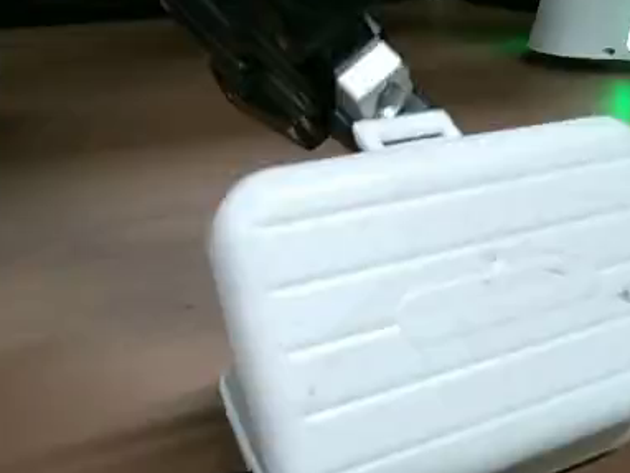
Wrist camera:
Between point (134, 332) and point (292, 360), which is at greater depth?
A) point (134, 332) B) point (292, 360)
A
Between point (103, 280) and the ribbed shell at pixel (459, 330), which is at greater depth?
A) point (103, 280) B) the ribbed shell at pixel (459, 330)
A
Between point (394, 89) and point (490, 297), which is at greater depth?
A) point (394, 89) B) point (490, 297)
A
